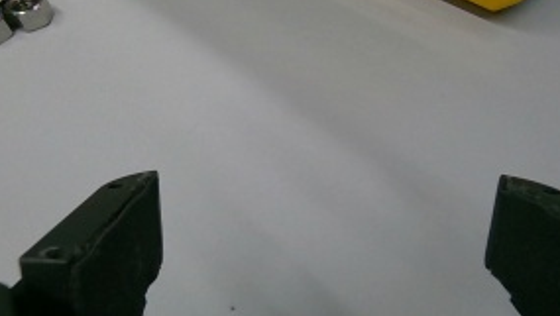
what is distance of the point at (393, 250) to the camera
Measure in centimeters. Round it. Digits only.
16

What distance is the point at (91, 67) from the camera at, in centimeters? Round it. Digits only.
23

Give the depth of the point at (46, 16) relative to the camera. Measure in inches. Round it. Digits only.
10

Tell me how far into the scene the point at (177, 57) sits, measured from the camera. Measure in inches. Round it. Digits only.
9

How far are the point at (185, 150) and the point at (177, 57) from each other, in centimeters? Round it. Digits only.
6

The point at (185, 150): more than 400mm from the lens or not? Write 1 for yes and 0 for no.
0

